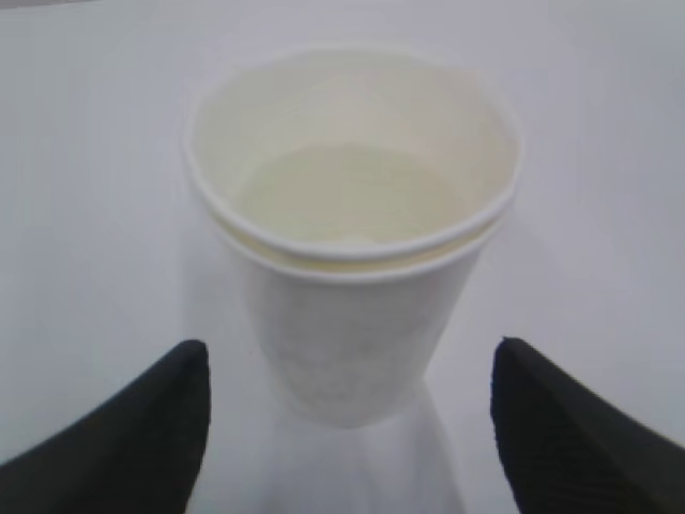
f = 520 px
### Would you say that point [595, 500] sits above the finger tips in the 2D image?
no

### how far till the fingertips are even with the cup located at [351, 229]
about 5.9 centimetres

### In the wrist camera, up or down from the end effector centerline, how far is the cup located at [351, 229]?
1.5 centimetres up

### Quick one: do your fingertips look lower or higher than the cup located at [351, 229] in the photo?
lower

